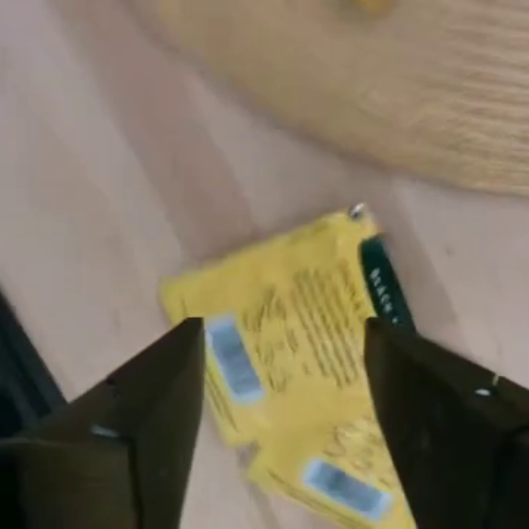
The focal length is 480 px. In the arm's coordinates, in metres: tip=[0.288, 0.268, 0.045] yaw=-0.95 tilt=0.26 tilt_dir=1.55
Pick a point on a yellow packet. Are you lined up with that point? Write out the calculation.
Yellow packet: pixel (285, 299)
Going straight down, the gripper lands at: (308, 298)
Error right in the image ≈ -0.007 m
Error up in the image ≈ -0.001 m
Image right, in the arm's axes = (cos(yaw), sin(yaw)) = (cos(-0.95), sin(-0.95)) = (0.582, -0.813)
Image up, in the arm's axes = (-sin(yaw), cos(yaw)) = (0.813, 0.582)
Move = error right × image right + error up × image up = -0.007 × (0.582, -0.813) + (-0.001) × (0.813, 0.582) = (-0.005, 0.005) m
New position = tip + move = (0.288, 0.268) + (-0.005, 0.005) = (0.283, 0.273) m
Length of the move = √((-0.005)² + 0.005²) = 0.007 m
Lined up (within 0.02 m)? 0.007 < 0.02, so yes
